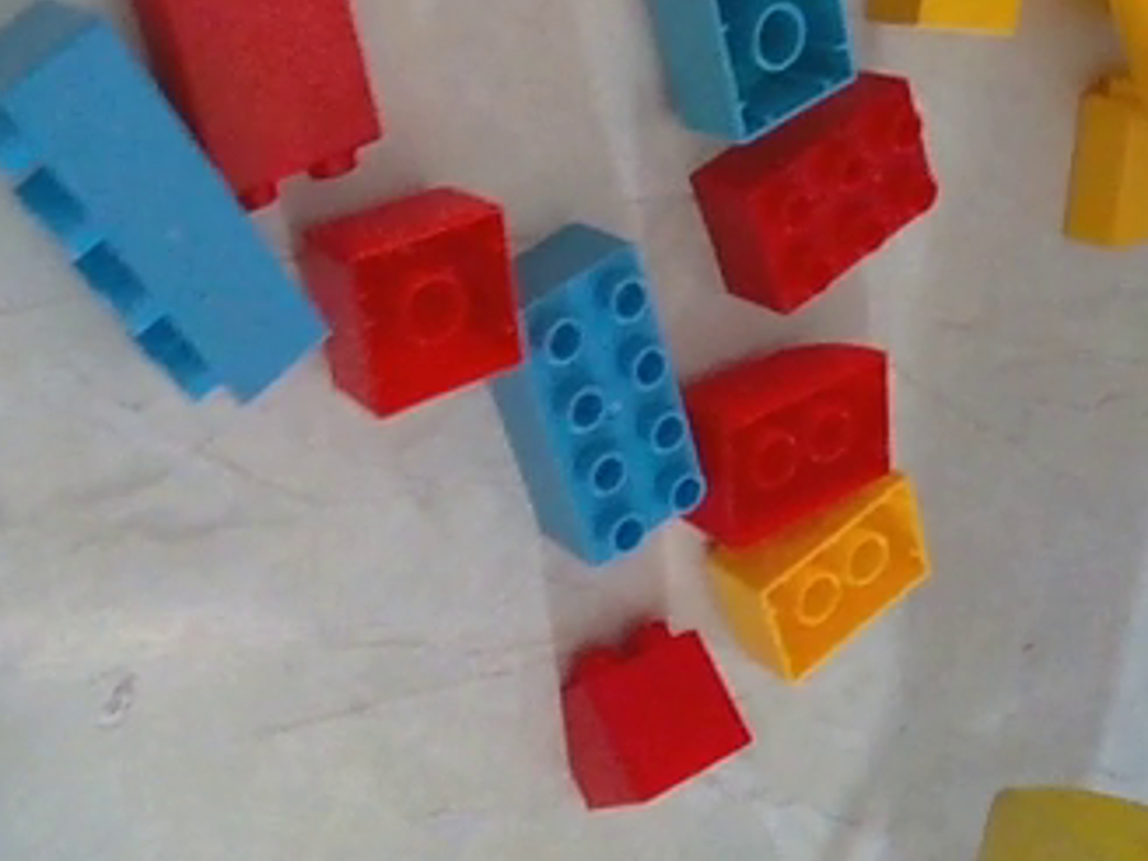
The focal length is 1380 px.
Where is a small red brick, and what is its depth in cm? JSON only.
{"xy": [652, 708], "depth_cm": 30.8}
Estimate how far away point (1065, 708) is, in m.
0.43
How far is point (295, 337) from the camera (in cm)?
22.4
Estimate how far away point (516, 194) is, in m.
0.27
